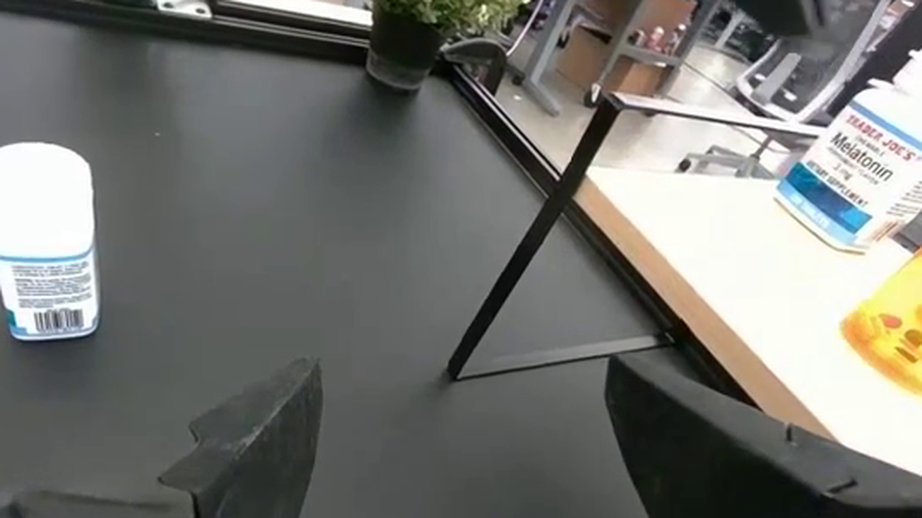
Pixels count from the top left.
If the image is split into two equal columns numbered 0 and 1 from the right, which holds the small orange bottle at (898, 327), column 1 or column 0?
column 0

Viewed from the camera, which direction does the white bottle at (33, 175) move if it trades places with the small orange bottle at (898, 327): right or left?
right

